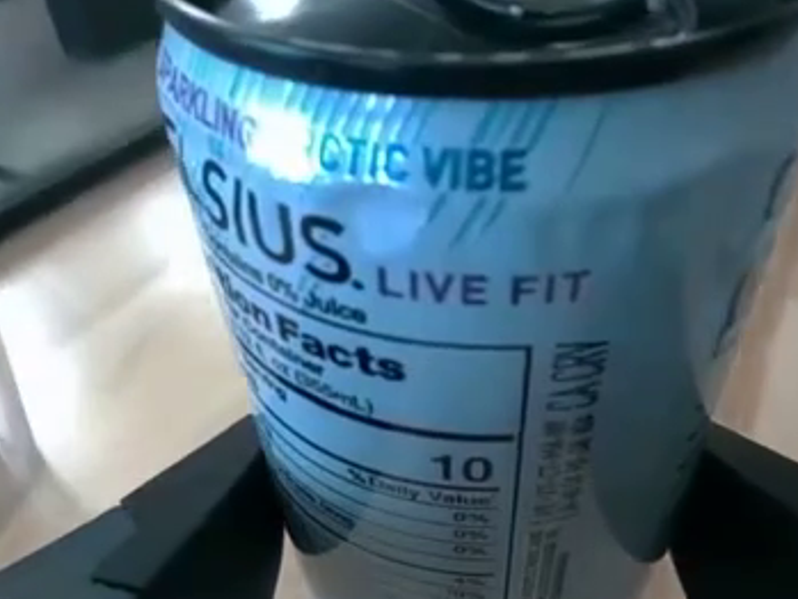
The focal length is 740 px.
Current distance from fingertips to the can at (490, 88) in cm? Use a full sentence.
=> The straight-line distance between the gripper tips and the can at (490, 88) is 7.1 centimeters.
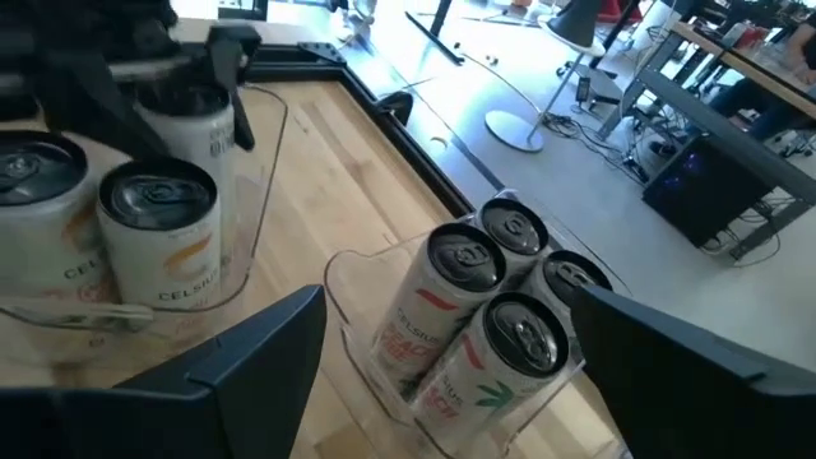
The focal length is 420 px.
Current distance from fingertips to the silver soda can at (160, 217) in cm? Use a full sentence.
=> The straight-line distance between the gripper tips and the silver soda can at (160, 217) is 17.3 centimeters.
